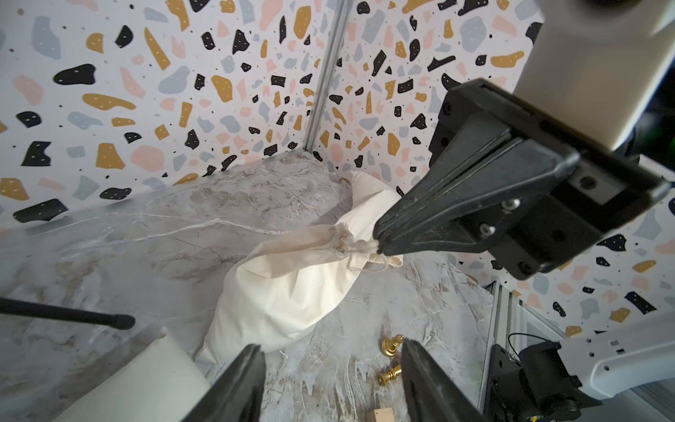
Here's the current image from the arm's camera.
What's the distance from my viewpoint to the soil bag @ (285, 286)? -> about 26.6 centimetres
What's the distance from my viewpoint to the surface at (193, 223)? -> about 47.2 centimetres
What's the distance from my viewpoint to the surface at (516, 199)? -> about 11.0 centimetres
